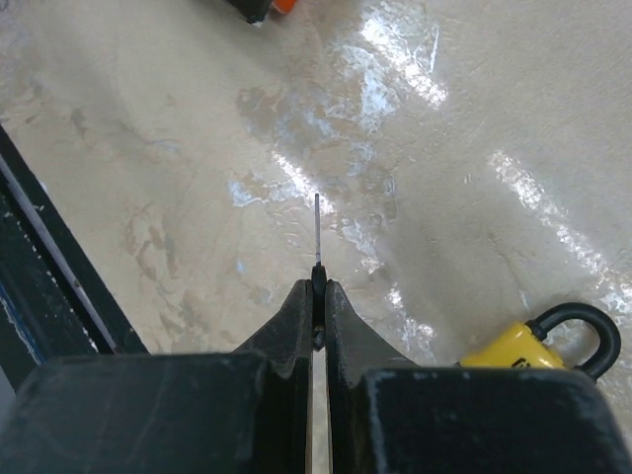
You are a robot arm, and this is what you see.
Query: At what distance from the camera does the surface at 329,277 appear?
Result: 230 millimeters.
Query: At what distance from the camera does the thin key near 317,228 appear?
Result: 231 millimeters.
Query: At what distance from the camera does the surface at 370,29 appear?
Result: 210 millimeters.
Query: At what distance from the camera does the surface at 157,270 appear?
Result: 281 millimeters.
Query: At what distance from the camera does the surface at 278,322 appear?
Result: 100 millimeters.
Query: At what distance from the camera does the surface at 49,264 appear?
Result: 328 millimeters.
